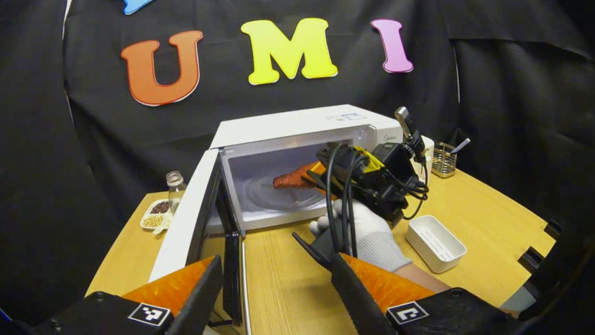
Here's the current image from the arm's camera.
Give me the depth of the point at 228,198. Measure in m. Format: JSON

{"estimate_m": 0.412}

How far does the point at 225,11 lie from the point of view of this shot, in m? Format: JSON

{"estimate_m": 0.626}

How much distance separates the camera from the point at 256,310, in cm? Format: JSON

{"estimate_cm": 30.1}

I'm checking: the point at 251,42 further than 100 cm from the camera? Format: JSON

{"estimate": false}

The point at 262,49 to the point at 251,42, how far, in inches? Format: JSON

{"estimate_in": 2.2}

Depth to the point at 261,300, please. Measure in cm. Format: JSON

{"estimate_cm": 32.1}

